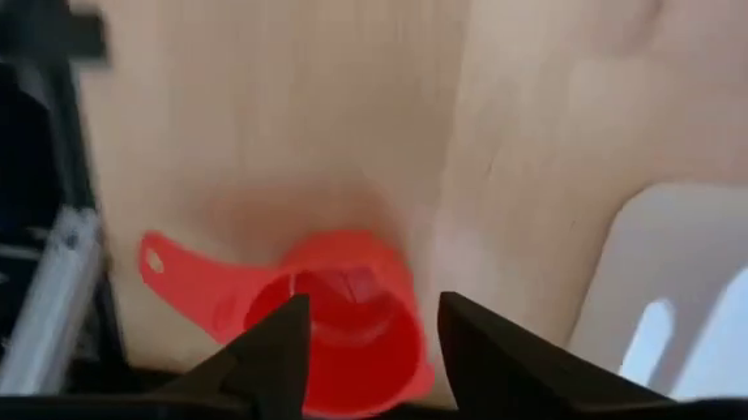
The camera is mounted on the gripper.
You're looking through the wrist camera. How would you move to aim straight at the red cup at (337, 325)? Answer: That's 0.8 centimeters to the left and 7.7 centimeters down.
Looking at the image, does the black frame rail at (73, 175) sit to the right of the end effector? Answer: no
In the wrist image, what vertical offset does the black frame rail at (73, 175) have from the end effector's pointing axis? Answer: You need 0.5 centimeters up.
Along the approach axis only, how far from the fingertips to the red cup at (337, 325)? Answer: 11.2 centimeters forward.
Advance the TCP 20 centimeters along its approach direction: would it remain short of the black frame rail at (73, 175)? Answer: no
